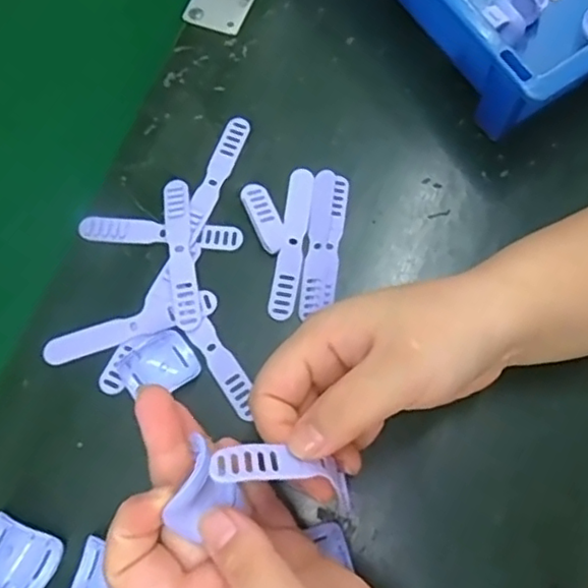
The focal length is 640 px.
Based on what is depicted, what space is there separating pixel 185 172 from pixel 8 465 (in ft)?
0.610

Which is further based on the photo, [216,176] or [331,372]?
[216,176]

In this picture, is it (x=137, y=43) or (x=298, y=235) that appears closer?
(x=298, y=235)

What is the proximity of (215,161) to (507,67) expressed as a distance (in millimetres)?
183

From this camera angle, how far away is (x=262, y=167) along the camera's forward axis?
0.394 meters

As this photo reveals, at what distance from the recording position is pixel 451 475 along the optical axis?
343 mm

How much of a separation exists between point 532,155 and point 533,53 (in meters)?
0.070

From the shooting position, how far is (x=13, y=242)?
90.1 cm

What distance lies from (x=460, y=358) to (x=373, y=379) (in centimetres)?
4.0

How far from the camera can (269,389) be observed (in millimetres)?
274

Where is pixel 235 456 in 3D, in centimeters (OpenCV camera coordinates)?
(-2.1, 6.1, 25.2)

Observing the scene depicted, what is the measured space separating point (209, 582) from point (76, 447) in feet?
0.463

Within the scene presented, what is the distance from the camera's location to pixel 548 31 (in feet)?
1.313

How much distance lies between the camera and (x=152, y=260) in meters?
0.385

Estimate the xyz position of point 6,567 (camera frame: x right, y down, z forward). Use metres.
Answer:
(-0.137, 0.131, 0.339)

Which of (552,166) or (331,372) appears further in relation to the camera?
(552,166)

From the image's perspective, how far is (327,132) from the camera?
400 millimetres

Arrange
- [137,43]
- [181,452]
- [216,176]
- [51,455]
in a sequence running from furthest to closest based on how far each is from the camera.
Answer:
[137,43] → [216,176] → [51,455] → [181,452]

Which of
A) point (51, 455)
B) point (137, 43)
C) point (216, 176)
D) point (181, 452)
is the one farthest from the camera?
point (137, 43)

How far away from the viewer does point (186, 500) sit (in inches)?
9.69

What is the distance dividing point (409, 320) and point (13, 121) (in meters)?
0.769

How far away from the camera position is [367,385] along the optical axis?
24.9cm

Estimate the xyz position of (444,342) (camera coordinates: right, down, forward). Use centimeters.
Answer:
(6.3, 1.9, 25.9)
